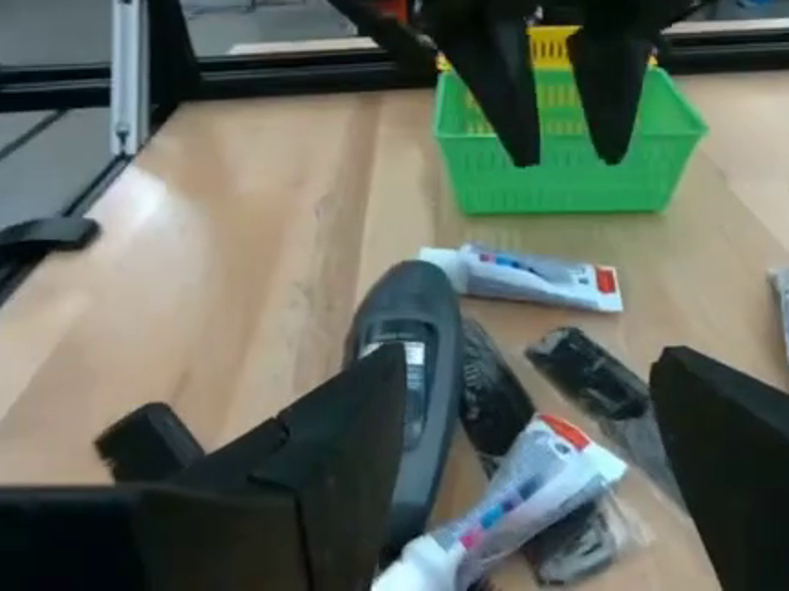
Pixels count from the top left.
the white tube at 504,493 separation from fingertips	93 millimeters
